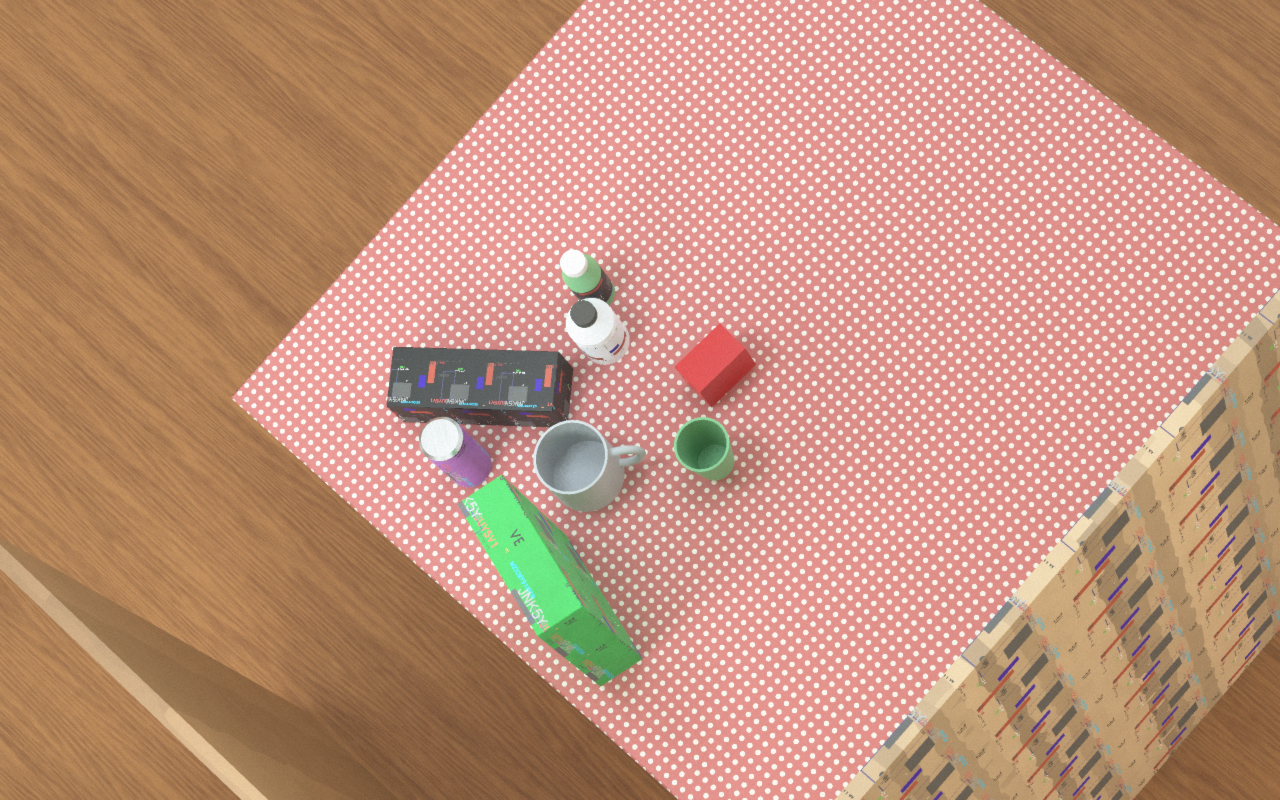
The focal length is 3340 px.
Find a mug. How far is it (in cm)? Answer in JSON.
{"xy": [582, 465], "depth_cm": 395.0}
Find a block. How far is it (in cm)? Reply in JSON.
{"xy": [715, 365], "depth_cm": 387.9}
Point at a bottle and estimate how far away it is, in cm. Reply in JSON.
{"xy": [586, 277], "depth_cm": 391.1}
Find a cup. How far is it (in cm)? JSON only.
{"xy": [704, 448], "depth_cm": 392.2}
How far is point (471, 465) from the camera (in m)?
3.912
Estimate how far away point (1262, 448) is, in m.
3.794
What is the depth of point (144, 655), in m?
3.967
